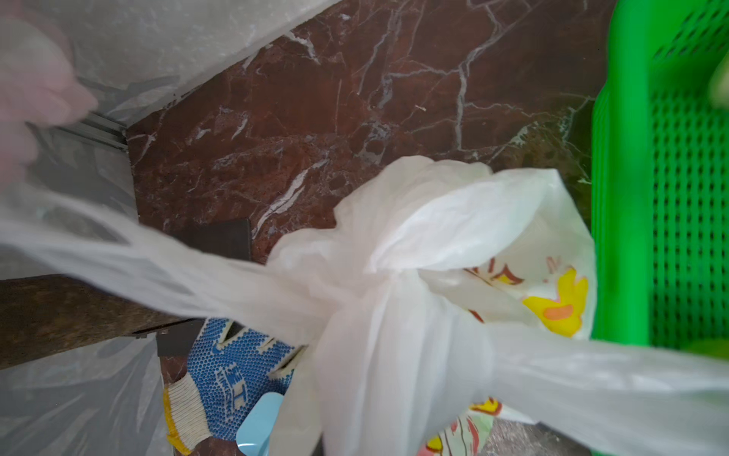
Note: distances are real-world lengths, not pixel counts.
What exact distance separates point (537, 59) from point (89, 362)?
1.933 feet

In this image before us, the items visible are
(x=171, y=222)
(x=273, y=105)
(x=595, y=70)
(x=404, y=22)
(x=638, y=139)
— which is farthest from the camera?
(x=171, y=222)

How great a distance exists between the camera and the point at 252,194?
30.8 centimetres

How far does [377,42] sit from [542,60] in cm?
16.5

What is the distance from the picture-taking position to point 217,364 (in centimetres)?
29.1

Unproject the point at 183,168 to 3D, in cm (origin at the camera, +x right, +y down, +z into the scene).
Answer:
(-24.0, -7.3, 34.0)

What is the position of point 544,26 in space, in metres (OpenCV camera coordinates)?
(0.171, -0.177, 0.241)

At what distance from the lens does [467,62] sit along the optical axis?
25.6 cm

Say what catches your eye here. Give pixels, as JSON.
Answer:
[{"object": "small tight knot", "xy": [370, 288]}]

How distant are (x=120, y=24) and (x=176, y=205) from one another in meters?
0.193

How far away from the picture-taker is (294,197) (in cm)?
29.3

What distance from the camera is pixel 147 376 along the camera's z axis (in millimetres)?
364

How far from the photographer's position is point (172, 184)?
34.3cm

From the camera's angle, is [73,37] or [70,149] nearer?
[73,37]

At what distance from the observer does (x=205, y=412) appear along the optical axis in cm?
28.9

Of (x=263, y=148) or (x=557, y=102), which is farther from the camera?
(x=263, y=148)

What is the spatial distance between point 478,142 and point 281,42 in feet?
0.867

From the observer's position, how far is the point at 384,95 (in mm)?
276
